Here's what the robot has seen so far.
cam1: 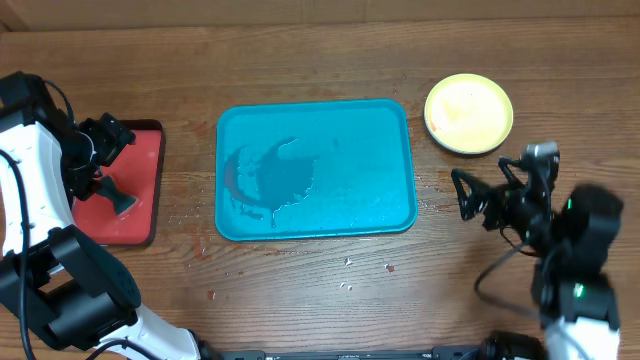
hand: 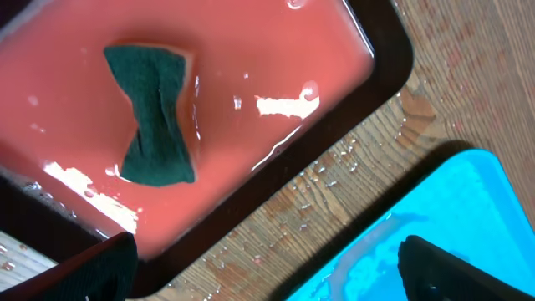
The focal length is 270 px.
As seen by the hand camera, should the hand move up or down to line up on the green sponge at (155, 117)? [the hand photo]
Up
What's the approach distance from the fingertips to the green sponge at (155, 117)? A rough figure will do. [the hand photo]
About 89 millimetres
